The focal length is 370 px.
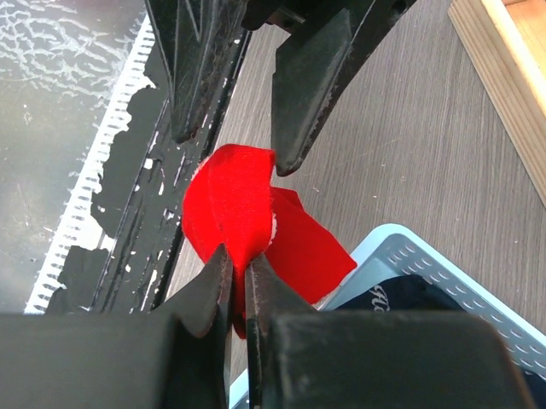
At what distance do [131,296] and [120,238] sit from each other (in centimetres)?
6.2

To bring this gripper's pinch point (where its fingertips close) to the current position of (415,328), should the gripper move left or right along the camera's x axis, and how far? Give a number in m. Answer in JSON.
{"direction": "right", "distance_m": 0.027}

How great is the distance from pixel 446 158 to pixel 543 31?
0.587 ft

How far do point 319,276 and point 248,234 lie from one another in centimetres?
7.8

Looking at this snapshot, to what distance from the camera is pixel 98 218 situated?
373 mm

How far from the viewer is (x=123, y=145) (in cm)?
39.7

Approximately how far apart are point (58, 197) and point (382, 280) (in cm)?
34.4

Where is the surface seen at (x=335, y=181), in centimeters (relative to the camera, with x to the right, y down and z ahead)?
(6.2, -2.4, 37.8)

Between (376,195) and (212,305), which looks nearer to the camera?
(212,305)

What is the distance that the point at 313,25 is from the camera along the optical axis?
16.8cm

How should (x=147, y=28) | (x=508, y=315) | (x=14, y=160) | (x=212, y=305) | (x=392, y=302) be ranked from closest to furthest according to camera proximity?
(x=212, y=305) < (x=508, y=315) < (x=392, y=302) < (x=14, y=160) < (x=147, y=28)

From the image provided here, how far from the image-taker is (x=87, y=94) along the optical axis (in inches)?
16.47

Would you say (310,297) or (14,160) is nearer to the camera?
(310,297)

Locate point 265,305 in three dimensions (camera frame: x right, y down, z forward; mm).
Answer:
(-2, 23, 85)

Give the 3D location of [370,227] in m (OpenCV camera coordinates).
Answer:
(0.093, 0.022, 0.363)

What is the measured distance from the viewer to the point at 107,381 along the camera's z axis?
0.102ft

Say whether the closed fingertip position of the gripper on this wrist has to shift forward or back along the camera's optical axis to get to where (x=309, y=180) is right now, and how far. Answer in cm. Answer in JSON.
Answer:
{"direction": "forward", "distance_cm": 23.1}

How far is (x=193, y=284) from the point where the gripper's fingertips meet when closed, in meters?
0.049

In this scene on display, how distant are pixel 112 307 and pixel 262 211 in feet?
0.944

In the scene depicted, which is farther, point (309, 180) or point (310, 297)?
point (309, 180)

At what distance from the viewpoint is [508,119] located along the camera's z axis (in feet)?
1.235

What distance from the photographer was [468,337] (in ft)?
0.111

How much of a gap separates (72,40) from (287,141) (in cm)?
41.9

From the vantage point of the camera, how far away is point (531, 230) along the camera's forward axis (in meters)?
0.356

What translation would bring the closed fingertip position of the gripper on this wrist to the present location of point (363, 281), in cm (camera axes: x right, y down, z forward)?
(9.6, 5.0, 19.3)

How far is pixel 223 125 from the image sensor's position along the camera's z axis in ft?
1.321

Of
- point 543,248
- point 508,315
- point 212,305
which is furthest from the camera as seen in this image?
point 543,248
